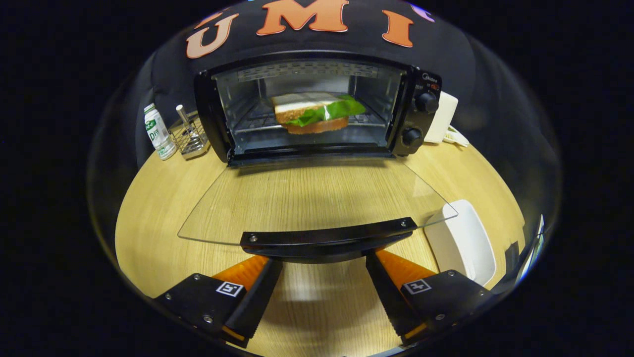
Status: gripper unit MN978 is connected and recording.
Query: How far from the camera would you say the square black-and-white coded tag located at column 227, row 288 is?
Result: It's 61 mm away.
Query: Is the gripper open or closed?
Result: Open
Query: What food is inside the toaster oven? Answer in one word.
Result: Sandwich
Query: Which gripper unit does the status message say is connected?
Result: The connected gripper unit is MN978.
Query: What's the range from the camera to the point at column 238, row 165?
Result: The point at column 238, row 165 sits about 217 mm away.
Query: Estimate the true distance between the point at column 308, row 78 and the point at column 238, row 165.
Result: Around 254 mm, point to point.
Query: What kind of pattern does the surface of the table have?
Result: Light wood grain
